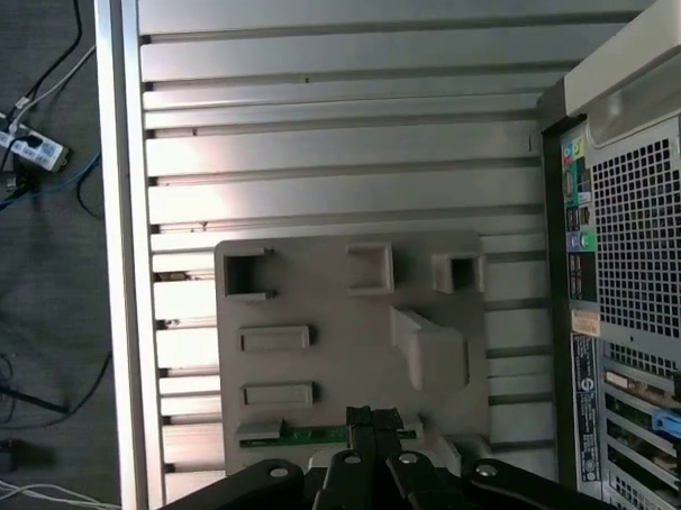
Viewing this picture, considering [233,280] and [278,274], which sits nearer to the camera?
[233,280]

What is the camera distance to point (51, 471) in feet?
3.884

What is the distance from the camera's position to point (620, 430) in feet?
1.054

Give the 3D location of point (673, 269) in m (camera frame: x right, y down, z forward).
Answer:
(0.184, 0.008, 0.242)

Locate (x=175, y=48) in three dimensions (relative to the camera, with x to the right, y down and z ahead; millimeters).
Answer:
(-137, -172, 371)

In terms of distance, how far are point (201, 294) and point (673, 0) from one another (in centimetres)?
35.2

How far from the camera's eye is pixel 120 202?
36.7 centimetres

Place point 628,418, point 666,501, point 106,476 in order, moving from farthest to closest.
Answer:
point 106,476 > point 628,418 > point 666,501

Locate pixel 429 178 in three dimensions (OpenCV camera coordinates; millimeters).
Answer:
(74, -64, 370)

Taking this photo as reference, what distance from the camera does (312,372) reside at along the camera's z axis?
1.180 feet

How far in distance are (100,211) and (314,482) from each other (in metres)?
1.271

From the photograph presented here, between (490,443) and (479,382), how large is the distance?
53 millimetres

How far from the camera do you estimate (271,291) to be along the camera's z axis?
35.8cm

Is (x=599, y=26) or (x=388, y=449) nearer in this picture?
(x=388, y=449)

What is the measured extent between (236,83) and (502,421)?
14.15 inches

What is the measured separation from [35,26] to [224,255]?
4.306ft

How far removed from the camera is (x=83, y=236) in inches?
47.09

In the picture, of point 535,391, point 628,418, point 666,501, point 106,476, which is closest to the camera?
point 666,501

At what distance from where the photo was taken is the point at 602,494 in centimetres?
34.7

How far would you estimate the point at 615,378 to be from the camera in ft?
1.053

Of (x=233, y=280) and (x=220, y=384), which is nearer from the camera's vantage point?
(x=233, y=280)

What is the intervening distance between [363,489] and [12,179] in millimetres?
1374

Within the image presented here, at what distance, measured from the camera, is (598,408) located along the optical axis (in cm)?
34.9
